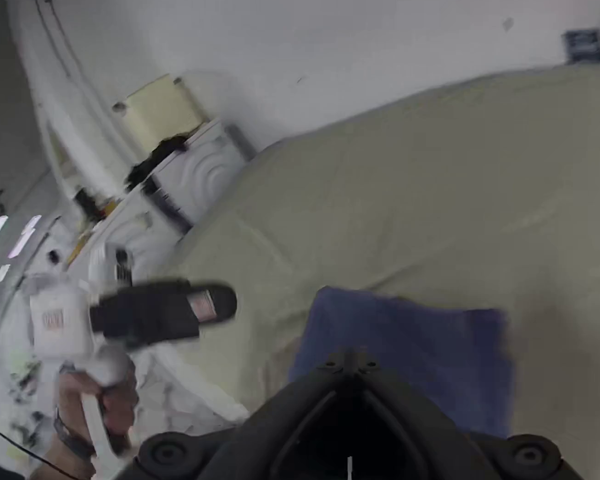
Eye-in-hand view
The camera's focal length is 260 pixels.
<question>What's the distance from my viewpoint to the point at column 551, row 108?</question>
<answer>32.0 cm</answer>
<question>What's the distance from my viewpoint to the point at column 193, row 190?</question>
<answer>134.4 cm</answer>
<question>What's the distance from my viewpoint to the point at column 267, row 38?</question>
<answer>104.5 cm</answer>
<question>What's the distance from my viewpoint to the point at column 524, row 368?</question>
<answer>15.0 cm</answer>
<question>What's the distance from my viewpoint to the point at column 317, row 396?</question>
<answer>6.8 cm</answer>
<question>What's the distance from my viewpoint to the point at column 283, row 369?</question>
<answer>31.8 cm</answer>
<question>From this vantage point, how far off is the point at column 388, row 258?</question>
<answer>34.6 cm</answer>
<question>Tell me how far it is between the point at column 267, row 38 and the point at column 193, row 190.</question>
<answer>86.7 cm</answer>
